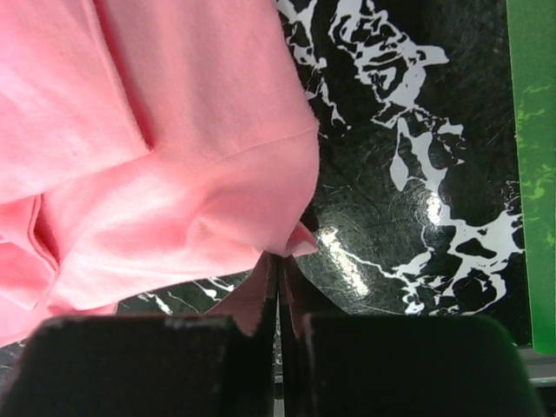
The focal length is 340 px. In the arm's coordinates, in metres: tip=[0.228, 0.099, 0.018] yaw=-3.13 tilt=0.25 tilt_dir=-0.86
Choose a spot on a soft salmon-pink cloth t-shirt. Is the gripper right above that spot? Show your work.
Soft salmon-pink cloth t-shirt: pixel (159, 152)
Where the gripper would land: (282, 236)
Error right in the image ≈ -0.041 m
Error up in the image ≈ 0.049 m
Image right, in the arm's axes = (cos(yaw), sin(yaw)) = (cos(-3.13), sin(-3.13)) = (-1.000, -0.012)
Image up, in the arm's axes = (-sin(yaw), cos(yaw)) = (0.012, -1.000)
Move = error right × image right + error up × image up = -0.041 × (-1.000, -0.012) + 0.049 × (0.012, -1.000) = (0.042, -0.049) m
Goal = tip + move = (0.228, 0.099) + (0.042, -0.049) = (0.270, 0.050) m
Length of the move = √(0.042² + (-0.049)²) = 0.065 m
Lined up (within 0.02 m)? 0.065 ≥ 0.02, so no
